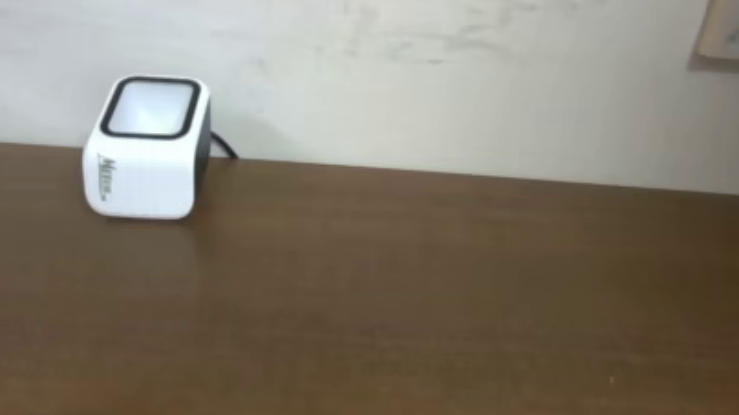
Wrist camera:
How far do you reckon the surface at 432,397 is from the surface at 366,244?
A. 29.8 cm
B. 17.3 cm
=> B. 17.3 cm
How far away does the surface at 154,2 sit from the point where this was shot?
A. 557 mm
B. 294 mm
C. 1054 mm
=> A. 557 mm
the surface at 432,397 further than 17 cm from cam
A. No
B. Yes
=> B. Yes
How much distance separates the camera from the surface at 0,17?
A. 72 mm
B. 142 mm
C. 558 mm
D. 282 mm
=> C. 558 mm
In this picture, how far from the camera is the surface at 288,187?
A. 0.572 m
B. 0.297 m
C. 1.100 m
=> A. 0.572 m
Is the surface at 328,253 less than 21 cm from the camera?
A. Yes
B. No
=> B. No
